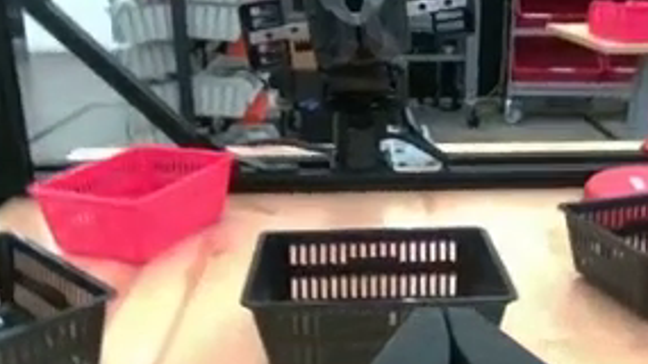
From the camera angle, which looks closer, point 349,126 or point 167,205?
point 167,205

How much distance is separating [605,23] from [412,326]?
253.6 cm

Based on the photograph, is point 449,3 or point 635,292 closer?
point 635,292

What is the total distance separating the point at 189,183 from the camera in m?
0.623

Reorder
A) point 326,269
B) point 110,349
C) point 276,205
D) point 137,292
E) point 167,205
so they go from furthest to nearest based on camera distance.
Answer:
point 276,205 > point 167,205 > point 137,292 > point 326,269 > point 110,349

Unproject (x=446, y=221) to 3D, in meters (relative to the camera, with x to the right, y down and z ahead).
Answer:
(0.111, 0.036, 0.660)

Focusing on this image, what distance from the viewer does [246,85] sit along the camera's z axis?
275.4 cm

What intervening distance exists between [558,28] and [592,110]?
157.0cm

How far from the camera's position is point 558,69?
13.261 feet

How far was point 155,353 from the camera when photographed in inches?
18.10

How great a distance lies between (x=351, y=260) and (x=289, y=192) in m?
0.257

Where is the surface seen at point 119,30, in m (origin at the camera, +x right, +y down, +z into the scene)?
(-0.710, -0.526, 2.656)

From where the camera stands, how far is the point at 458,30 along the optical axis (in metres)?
0.588

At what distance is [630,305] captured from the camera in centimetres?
48.6

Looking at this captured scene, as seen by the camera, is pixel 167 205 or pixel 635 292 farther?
pixel 167 205

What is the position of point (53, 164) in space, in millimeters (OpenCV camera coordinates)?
(-285, -17, 802)

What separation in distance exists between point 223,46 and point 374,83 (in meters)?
2.100

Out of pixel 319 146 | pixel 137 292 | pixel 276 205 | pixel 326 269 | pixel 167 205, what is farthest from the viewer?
pixel 319 146

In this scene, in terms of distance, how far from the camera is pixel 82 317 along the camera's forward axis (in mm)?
412

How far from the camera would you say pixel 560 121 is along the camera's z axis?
4.037 metres

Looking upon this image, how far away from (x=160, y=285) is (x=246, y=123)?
7.587ft

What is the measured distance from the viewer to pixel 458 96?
445.9 centimetres

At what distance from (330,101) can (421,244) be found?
0.865 ft
